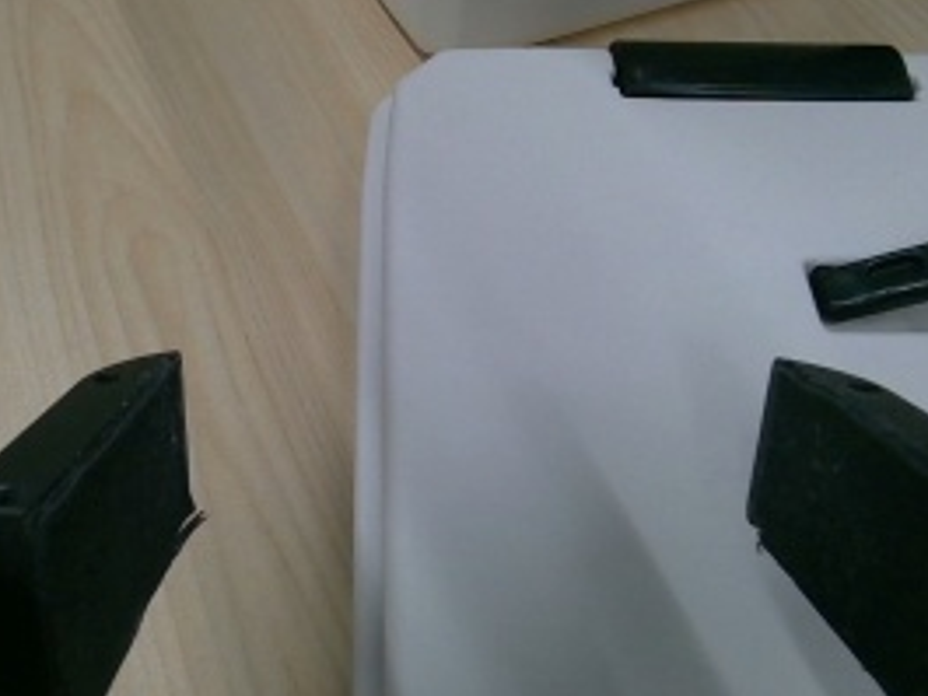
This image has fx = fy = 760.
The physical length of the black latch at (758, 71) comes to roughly 2.7 inches.
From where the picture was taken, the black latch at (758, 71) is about 6.8 inches away.
